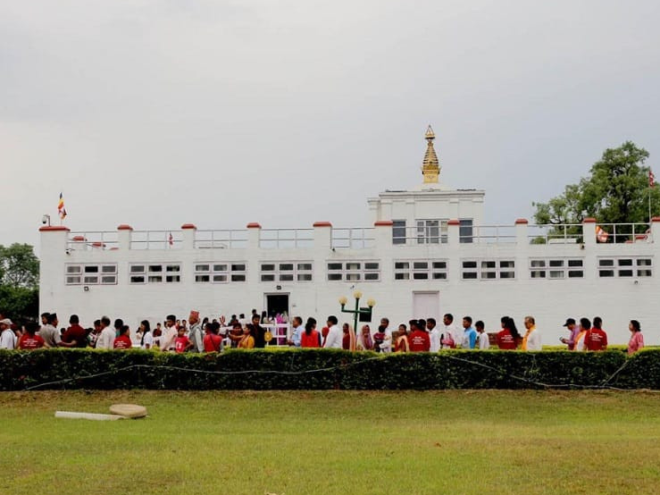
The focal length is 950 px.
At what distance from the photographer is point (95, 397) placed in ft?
62.1

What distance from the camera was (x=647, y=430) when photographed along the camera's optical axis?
563 inches

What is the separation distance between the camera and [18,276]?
75376mm

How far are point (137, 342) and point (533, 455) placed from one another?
81.5 ft

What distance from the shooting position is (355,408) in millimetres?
17522

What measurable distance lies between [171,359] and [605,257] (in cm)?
2370

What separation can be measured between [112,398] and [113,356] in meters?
1.09

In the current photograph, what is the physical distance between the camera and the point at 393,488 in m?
9.46

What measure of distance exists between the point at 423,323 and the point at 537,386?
2945 millimetres

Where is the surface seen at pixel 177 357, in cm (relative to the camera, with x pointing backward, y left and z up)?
(-1950, 310, -224)

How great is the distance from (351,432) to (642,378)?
7.47m

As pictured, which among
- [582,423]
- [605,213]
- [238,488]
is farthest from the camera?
[605,213]

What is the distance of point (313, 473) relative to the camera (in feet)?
33.6

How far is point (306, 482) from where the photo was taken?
32.0 ft

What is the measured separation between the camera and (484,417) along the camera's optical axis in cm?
1633

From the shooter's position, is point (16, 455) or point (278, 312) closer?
point (16, 455)

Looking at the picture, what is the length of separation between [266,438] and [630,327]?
904 centimetres

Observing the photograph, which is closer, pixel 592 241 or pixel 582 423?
pixel 582 423

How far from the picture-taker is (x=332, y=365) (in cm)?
1927

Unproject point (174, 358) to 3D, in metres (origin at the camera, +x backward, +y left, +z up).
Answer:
(-19.49, 3.15, -2.26)

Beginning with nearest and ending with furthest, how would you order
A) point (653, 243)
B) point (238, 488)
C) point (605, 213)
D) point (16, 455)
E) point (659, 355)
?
point (238, 488) < point (16, 455) < point (659, 355) < point (653, 243) < point (605, 213)

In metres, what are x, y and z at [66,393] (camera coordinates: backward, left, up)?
(-19.16, 5.24, -2.91)

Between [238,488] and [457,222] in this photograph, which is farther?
[457,222]
